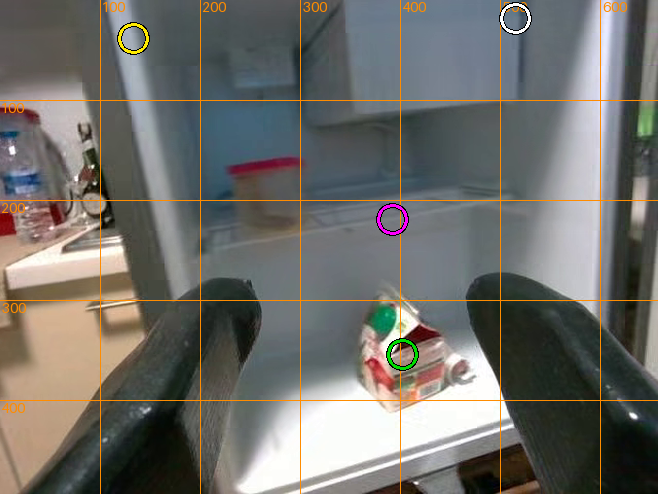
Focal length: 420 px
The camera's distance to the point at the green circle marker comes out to 16.3 inches.
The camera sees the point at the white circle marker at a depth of 16.3 inches.
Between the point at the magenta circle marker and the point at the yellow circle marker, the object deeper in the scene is the point at the magenta circle marker.
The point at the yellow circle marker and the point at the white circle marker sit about 14.1 inches from each other.
